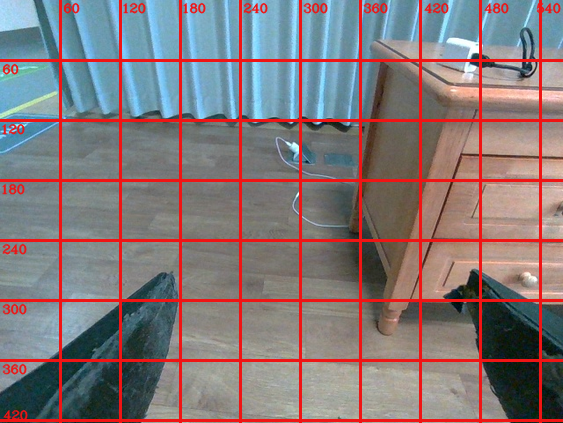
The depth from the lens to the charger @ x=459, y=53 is 486 millimetres.
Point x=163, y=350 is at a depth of 90 millimetres.
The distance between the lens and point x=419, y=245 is 576 millimetres.
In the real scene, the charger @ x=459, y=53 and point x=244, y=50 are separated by 1228 millimetres, point to point.
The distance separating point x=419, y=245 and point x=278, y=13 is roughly 1273 millimetres.
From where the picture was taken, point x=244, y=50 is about 1530 millimetres away.
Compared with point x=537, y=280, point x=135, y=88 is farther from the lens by 1038 millimetres.
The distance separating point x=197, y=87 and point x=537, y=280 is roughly 1486 millimetres.
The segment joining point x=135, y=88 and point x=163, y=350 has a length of 1796 millimetres.
